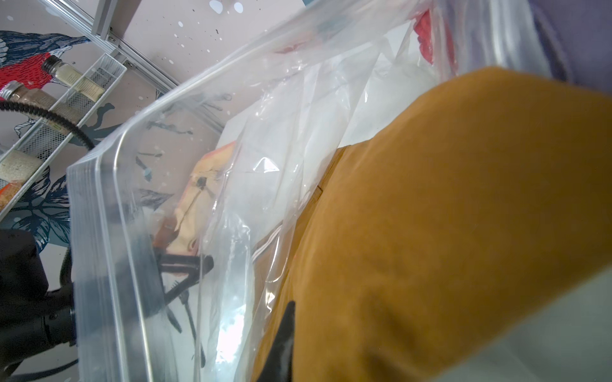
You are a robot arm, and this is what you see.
measured depth of the surface at x=184, y=77 ... 76.8 centimetres
the surface at x=128, y=12 depth (from camera) ... 60.8 centimetres
the surface at x=221, y=24 vs the surface at x=127, y=92 nearer ... the surface at x=221, y=24
the surface at x=179, y=14 / the surface at x=221, y=24 distance ... 11.6 centimetres
camera range to the surface at x=54, y=182 ... 54.7 centimetres
